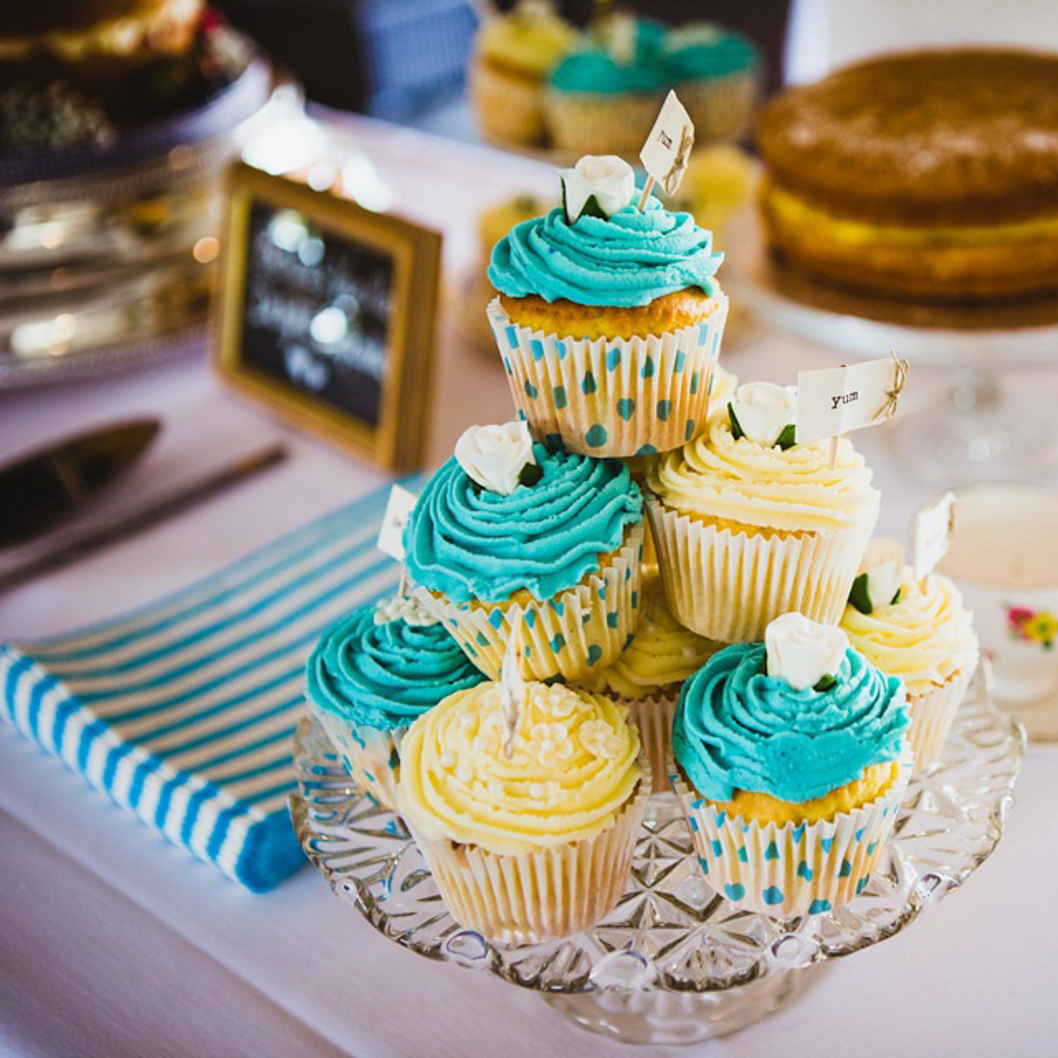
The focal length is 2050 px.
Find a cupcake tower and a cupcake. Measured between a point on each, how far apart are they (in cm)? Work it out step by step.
Cupcake tower: at (640, 607), depth ≈ 70.4 cm
Cupcake: at (607, 316), depth ≈ 66.0 cm
Offset across the image ≈ 9.6 cm
Depth offset = 70.4 − 66.0 = 4.4 cm
Distance = √(offset across the image² + depth offset²) = √(9.6² + 4.4²) = 10.6 cm
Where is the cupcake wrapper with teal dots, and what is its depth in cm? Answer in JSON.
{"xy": [792, 852], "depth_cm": 63.3}
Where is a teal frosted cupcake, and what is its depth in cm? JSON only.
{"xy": [791, 766], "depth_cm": 62.4}
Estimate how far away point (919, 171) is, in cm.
92.5
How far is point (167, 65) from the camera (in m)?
1.05
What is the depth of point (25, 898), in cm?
73.4
